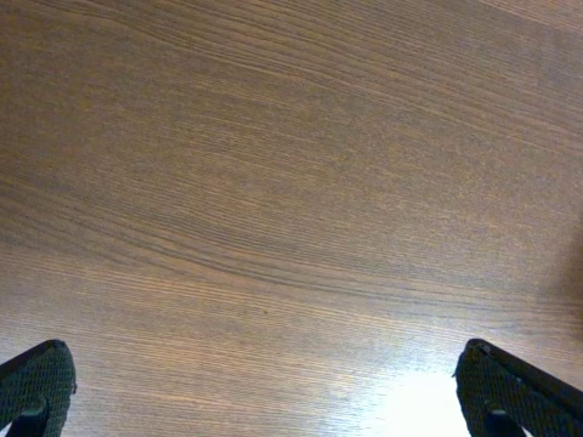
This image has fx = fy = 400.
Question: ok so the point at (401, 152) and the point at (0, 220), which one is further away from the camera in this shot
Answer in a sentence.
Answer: I'd go with the point at (401, 152).

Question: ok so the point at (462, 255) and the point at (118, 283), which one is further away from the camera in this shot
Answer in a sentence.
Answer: I'd go with the point at (462, 255).

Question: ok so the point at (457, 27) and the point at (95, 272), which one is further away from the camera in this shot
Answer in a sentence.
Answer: I'd go with the point at (457, 27).

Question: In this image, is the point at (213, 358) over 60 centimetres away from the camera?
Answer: No

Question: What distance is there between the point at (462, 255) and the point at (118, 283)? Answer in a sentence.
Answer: It comes to 29.0 centimetres.

